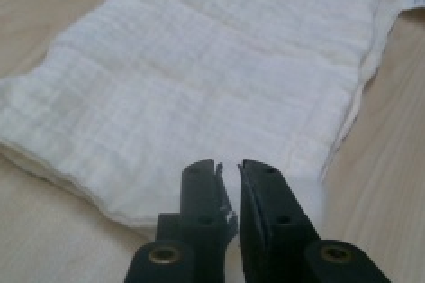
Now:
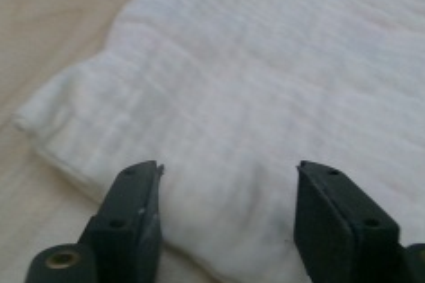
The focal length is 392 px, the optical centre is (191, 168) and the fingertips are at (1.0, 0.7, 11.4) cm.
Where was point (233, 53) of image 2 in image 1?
[136, 65]
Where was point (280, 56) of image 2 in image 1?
[174, 69]
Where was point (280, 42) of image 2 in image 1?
[175, 59]
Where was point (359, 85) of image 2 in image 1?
[235, 92]
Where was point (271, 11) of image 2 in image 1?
[172, 40]
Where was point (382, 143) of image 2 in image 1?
[249, 130]
